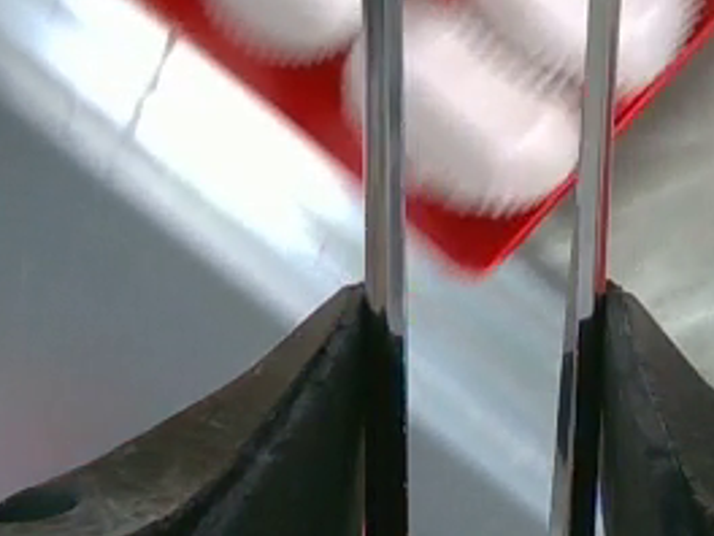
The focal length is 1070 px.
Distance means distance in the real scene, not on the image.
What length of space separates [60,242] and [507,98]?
22.8 centimetres

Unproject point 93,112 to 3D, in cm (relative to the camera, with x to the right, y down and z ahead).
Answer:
(-11.1, -6.7, 47.2)

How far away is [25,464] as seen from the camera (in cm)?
58.0

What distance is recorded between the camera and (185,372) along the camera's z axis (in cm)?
51.0

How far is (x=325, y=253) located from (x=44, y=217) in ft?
0.452

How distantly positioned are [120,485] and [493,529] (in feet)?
1.358

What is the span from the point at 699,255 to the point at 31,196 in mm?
298

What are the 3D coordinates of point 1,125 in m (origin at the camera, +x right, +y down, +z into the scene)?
(-0.155, -0.064, 0.494)

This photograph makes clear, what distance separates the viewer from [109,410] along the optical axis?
1.770ft

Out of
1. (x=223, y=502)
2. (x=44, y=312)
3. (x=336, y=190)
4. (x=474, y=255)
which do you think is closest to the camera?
(x=223, y=502)

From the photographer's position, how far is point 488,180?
0.388 m

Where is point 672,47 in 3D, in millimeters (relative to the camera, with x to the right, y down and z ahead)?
(102, -72, 332)

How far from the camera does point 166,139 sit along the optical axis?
46.2 cm

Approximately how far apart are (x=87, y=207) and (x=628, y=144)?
245 millimetres

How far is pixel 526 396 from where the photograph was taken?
444 millimetres

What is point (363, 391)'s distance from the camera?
0.405 feet

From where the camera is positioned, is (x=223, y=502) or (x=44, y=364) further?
(x=44, y=364)

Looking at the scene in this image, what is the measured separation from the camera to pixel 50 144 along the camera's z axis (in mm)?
488

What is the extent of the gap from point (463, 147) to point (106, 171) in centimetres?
16.9

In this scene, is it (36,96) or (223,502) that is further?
(36,96)

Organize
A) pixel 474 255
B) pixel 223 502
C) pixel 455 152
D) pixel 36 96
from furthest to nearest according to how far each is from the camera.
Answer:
pixel 36 96, pixel 455 152, pixel 474 255, pixel 223 502

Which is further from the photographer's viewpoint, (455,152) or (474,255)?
(455,152)

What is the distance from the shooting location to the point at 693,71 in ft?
1.178
